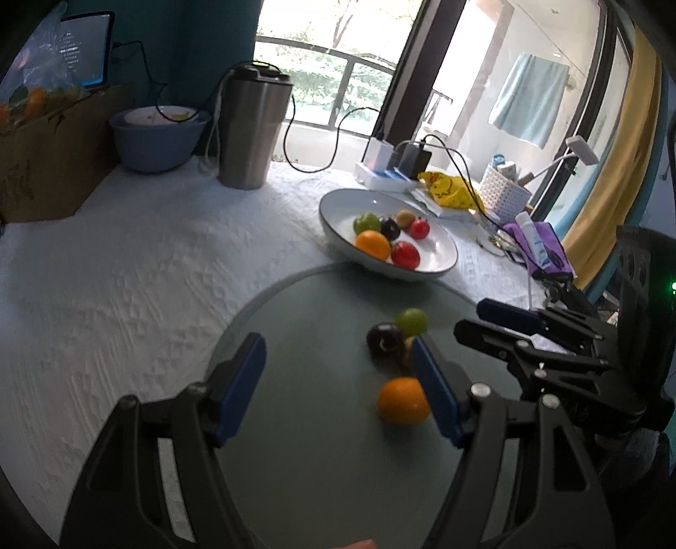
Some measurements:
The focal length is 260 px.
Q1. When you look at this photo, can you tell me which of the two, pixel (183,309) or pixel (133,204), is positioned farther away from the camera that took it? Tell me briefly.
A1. Of pixel (183,309) and pixel (133,204), the camera is farther from pixel (133,204).

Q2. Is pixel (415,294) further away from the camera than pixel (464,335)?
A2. Yes

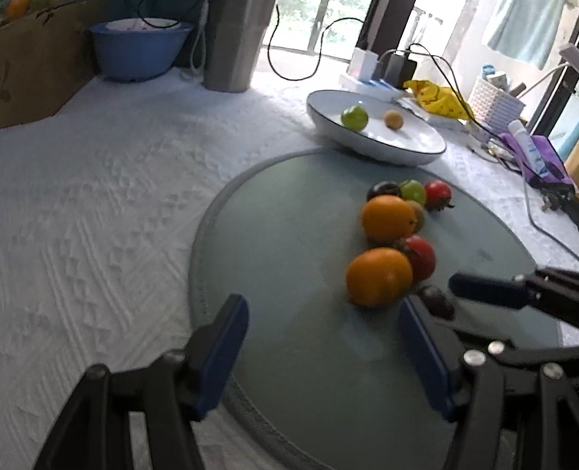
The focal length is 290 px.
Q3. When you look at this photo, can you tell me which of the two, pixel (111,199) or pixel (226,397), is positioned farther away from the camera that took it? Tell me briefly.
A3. Of pixel (111,199) and pixel (226,397), the camera is farther from pixel (111,199).

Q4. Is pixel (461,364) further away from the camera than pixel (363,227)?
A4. No

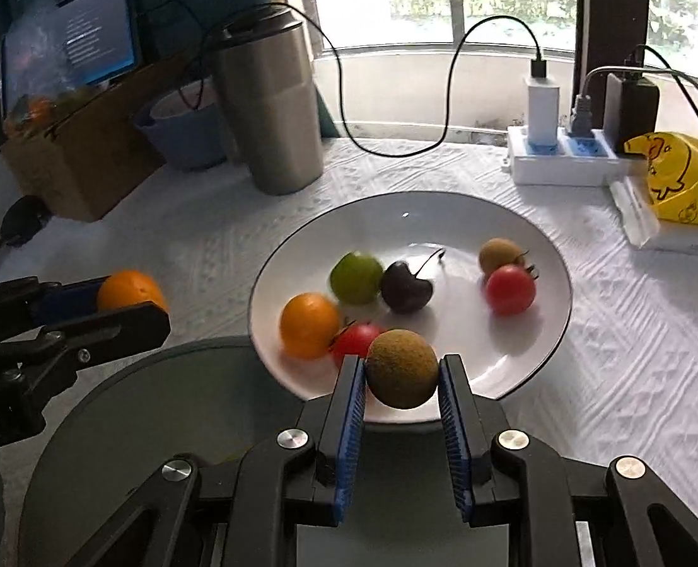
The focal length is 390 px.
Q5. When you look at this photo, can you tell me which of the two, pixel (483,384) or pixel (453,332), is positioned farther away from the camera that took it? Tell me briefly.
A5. Of pixel (483,384) and pixel (453,332), the camera is farther from pixel (453,332).

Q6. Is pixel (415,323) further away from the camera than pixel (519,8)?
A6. No

